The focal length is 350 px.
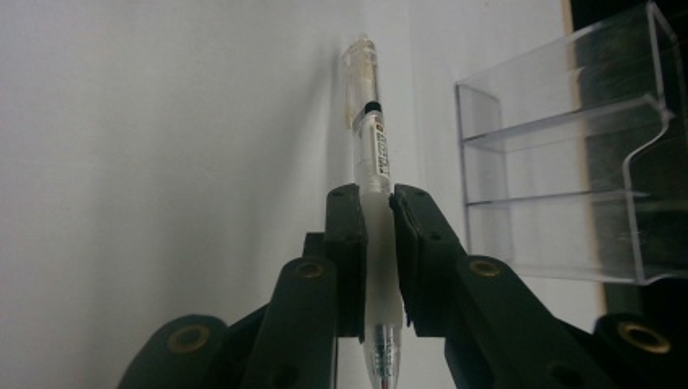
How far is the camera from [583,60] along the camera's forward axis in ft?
0.568

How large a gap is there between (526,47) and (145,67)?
1.038 ft

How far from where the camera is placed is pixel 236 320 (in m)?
0.127

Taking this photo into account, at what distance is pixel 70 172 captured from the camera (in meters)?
0.103

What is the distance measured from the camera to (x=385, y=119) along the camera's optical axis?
0.620ft

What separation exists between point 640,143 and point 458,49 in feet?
0.424

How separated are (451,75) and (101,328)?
0.228 metres

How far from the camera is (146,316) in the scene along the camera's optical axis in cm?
11.0

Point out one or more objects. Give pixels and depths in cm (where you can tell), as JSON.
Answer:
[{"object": "clear plastic pen", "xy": [369, 138]}, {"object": "organizer box", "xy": [568, 187], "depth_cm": 17.5}]

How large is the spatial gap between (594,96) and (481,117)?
61mm

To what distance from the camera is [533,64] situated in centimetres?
19.4

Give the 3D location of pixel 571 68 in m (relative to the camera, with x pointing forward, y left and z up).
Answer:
(0.177, -0.116, 0.063)

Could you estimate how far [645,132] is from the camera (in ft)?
0.500

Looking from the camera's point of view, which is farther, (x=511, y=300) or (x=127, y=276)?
(x=127, y=276)

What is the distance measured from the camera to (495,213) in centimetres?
20.6

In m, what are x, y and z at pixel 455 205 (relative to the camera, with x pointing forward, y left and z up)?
(0.218, -0.069, -0.007)

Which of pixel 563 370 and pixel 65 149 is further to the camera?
pixel 65 149

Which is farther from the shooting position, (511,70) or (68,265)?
(511,70)
